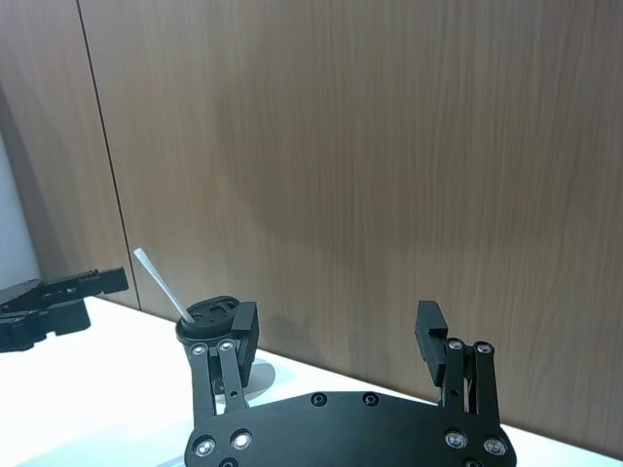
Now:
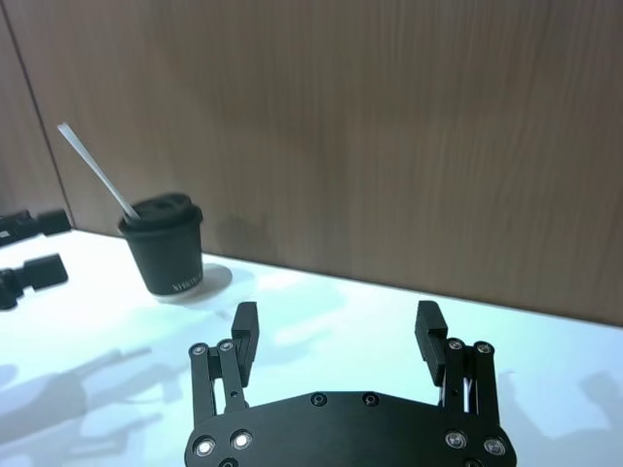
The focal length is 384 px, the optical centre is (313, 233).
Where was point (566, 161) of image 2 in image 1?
[606, 297]
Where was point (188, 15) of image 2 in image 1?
[248, 145]
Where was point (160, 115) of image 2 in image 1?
[219, 222]
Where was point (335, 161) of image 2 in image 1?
[374, 276]
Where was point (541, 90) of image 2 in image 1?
[574, 230]
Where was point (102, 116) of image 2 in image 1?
[171, 218]
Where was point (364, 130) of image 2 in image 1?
[402, 251]
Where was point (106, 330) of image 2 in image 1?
[157, 426]
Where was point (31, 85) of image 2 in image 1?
[118, 190]
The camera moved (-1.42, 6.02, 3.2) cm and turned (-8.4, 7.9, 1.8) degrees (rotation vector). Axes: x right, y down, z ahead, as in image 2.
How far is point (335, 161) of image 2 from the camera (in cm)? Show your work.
Match in image 1: (374, 276)
Lens distortion: small
Corrected for the turn = (374, 276) rotated by (8.4, -7.9, -1.8) degrees = (321, 218)
Shift in y = 218 - 161 = 57 px
Pixels from centre = 218 - 233 = -15 px
Depth = (focal length * move down - pixels from centre * move ahead) / shift = (384 * 6.02 - (-15) * 3.2) / 57 = (2311.68 - (-48)) / 57 = 2359.68 / 57 = 41.4 cm
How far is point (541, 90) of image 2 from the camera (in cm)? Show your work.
Match in image 1: (574, 230)
Lens distortion: small
Corrected for the turn = (574, 230) rotated by (8.4, -7.9, -1.8) degrees = (504, 169)
Shift in y = 169 - 90 = 79 px
Pixels from centre = 169 - 233 = -64 px
Depth = (focal length * move down - pixels from centre * move ahead) / shift = (384 * 6.02 - (-64) * 3.2) / 79 = (2311.68 - (-204.8)) / 79 = 2516.48 / 79 = 31.9 cm
